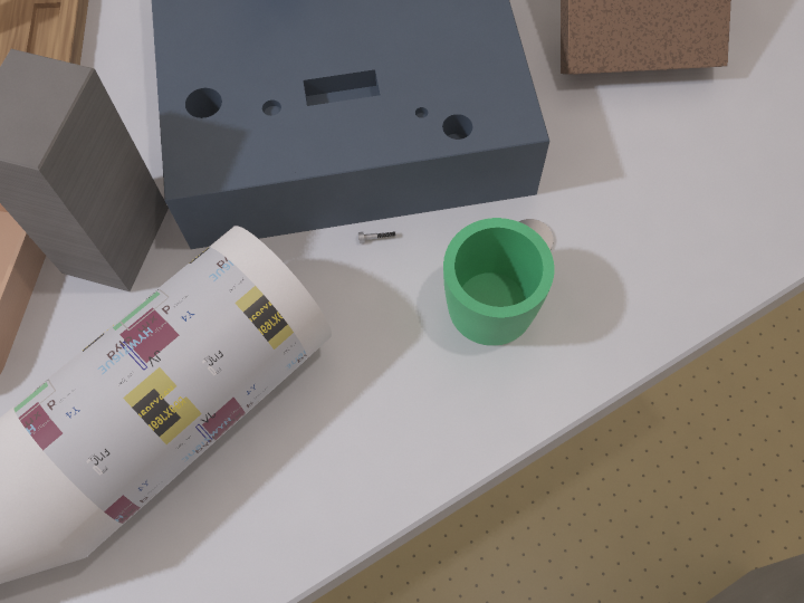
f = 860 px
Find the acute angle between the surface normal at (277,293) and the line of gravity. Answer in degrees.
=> 27
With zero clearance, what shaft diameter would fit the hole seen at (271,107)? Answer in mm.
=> 9
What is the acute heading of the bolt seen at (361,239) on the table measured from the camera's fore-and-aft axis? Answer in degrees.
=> 86
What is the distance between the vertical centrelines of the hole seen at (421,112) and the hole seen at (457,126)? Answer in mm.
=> 19
